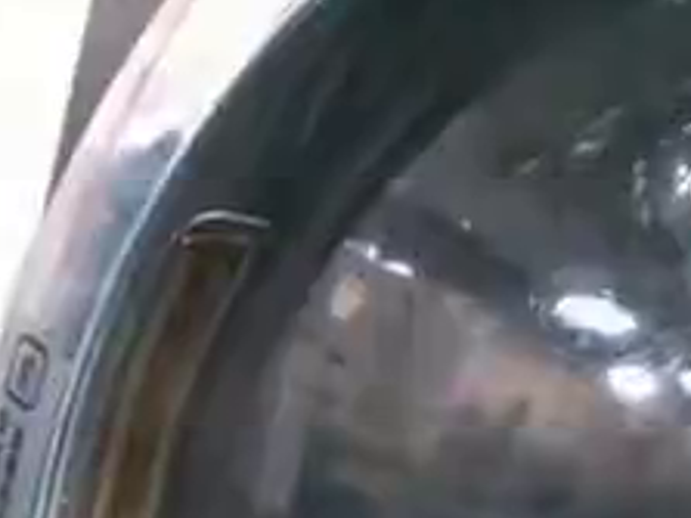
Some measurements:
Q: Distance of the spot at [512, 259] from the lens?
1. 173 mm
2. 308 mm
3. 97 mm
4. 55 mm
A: 2.
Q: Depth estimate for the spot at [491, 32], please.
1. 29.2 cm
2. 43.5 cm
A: 1.
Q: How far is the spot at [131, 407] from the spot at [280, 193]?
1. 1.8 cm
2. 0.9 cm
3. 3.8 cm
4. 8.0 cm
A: 4.
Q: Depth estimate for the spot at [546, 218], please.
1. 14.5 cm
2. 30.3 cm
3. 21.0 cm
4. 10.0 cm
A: 2.
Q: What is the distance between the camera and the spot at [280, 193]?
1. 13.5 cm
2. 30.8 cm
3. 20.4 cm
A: 2.
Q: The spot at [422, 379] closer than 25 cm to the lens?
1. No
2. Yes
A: 1.
